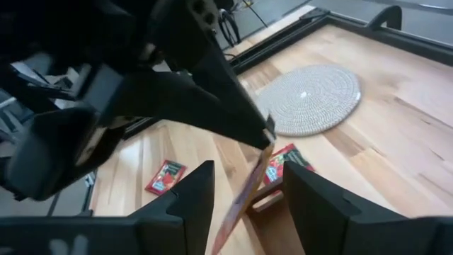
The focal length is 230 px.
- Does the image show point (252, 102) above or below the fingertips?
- above
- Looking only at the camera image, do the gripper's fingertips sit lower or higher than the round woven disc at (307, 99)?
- lower
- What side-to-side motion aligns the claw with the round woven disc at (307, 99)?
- 14.0 cm right
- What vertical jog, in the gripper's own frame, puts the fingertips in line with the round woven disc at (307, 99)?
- 4.5 cm down
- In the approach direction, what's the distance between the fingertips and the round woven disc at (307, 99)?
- 33.1 cm
